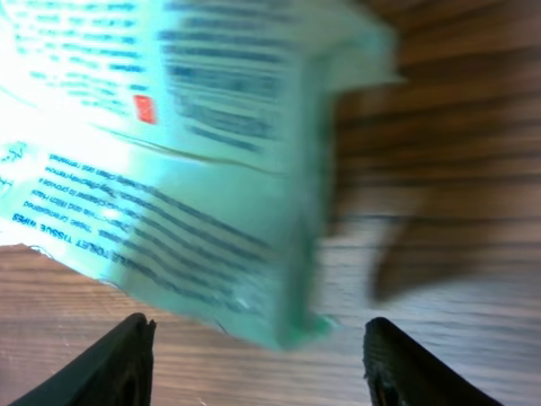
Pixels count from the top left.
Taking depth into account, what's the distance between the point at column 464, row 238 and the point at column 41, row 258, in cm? It comes to 14.6cm.
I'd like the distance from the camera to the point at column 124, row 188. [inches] Roughly 3.6in.
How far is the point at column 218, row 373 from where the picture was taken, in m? That's 0.140m.
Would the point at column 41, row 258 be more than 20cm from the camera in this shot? no
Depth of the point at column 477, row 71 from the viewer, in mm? Looks like 74mm.
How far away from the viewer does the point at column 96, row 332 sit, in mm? 150mm, roughly.
